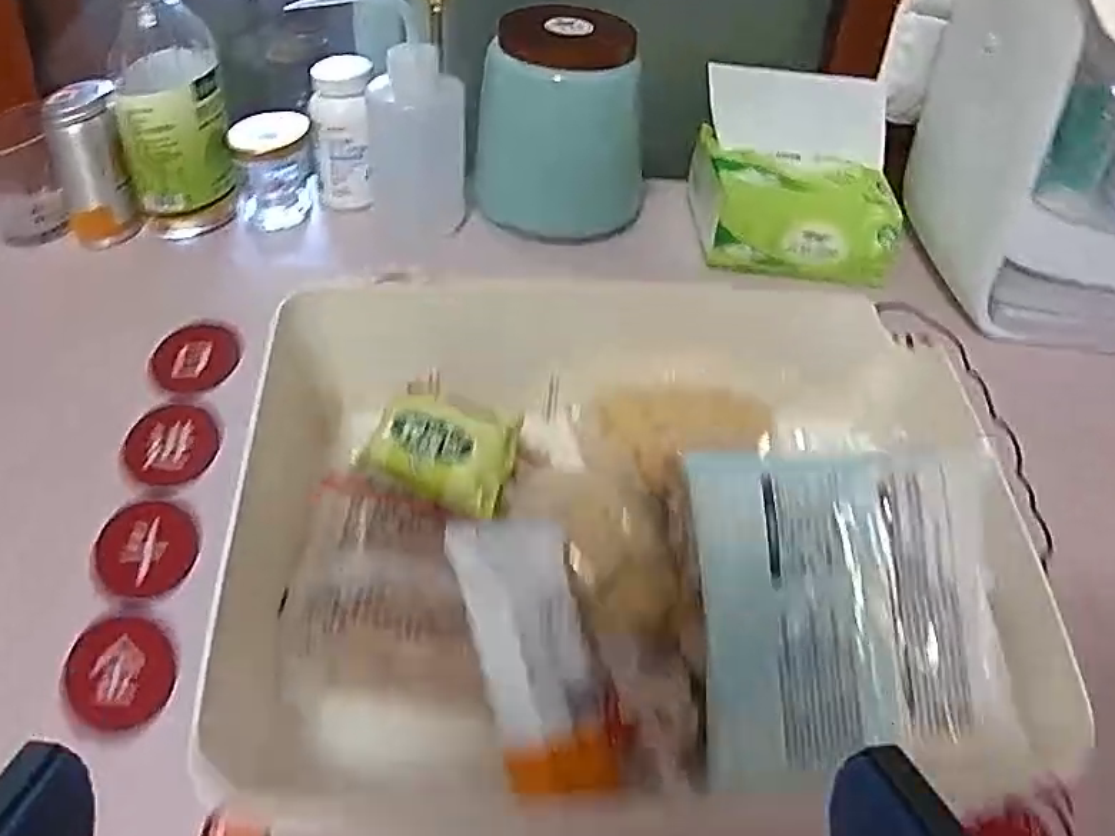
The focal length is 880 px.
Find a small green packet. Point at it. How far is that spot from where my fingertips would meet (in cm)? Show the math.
Where the fingertips would meet: pixel (450, 732), depth ≈ 13.1 cm
Small green packet: pixel (436, 443), depth ≈ 37.7 cm
Forward = object depth − fingertip depth = 37.7 − 13.1 = 24.6 cm
Right of the fingertips ≈ -0.6 cm
Down from the fingertips ≈ -6.0 cm
Straight-line distance = √(forward² + right² + down²) = √(24.6² + (-0.6)² + (-6.0)²) = 25.3 cm
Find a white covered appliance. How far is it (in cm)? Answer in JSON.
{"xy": [1101, 137], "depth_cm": 39.0}
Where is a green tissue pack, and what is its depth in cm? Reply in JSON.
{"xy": [795, 206], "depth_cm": 50.1}
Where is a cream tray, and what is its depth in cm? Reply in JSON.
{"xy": [258, 538], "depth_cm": 33.3}
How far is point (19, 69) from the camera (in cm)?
53.7
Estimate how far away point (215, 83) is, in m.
0.508
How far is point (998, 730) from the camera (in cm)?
26.7
